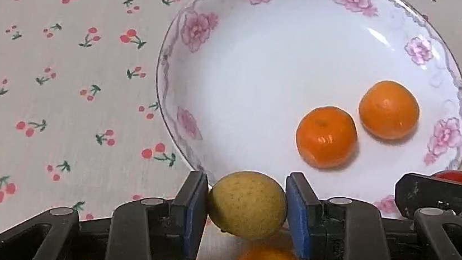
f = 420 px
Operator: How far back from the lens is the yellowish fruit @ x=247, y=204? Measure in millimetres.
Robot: About 143mm.
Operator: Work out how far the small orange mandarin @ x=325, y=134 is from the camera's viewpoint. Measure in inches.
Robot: Close to 8.5in.
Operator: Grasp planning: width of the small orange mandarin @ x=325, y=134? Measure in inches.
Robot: Looks like 1.3in.
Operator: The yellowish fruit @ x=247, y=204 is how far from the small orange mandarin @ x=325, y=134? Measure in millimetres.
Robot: Estimated: 84mm.
